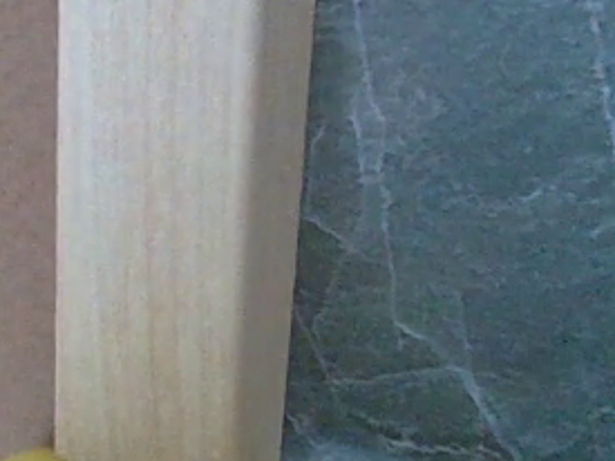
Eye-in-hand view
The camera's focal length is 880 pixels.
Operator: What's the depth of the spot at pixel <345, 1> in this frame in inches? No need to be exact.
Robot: 4
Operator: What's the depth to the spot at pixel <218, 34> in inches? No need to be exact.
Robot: 3
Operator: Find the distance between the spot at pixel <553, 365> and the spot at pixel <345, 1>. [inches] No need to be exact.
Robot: 2
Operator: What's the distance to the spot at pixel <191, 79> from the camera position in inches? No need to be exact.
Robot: 3
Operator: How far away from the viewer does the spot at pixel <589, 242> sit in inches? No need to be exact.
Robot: 4
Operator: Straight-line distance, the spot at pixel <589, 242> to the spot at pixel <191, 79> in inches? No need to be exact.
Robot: 2
